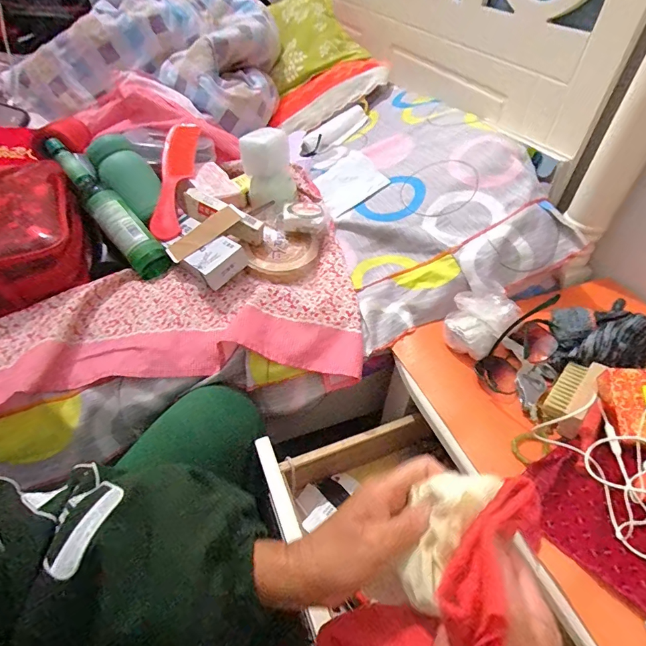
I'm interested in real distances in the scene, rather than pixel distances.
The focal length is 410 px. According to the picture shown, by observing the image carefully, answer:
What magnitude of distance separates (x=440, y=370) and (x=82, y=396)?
0.418m

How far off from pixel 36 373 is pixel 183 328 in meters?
0.157

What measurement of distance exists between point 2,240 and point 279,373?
354mm

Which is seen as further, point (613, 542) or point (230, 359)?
point (230, 359)

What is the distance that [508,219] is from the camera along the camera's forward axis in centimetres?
56.3

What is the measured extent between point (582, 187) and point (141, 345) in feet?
2.125

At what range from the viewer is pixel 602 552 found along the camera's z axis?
13.32 inches

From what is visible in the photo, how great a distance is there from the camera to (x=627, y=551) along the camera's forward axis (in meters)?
0.338

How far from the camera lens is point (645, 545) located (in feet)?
1.121

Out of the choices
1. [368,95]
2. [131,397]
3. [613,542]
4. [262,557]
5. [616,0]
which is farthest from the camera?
[368,95]

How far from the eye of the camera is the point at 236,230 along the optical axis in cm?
56.0

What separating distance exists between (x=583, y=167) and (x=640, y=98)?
114 millimetres

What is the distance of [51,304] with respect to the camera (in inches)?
19.74

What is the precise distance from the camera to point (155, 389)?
0.468 meters

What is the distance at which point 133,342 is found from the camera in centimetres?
48.4

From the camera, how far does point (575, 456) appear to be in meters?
0.385

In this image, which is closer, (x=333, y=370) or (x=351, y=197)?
(x=333, y=370)

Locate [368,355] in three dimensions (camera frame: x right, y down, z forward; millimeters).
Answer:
(59, 43, 527)

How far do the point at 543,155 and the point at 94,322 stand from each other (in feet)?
2.244

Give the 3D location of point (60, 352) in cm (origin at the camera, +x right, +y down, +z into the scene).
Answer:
(-29.7, 3.3, 46.1)

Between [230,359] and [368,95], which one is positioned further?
[368,95]

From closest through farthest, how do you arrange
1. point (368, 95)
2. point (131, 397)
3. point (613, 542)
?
point (613, 542)
point (131, 397)
point (368, 95)

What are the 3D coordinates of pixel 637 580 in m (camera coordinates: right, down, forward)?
(0.248, 0.203, 0.323)
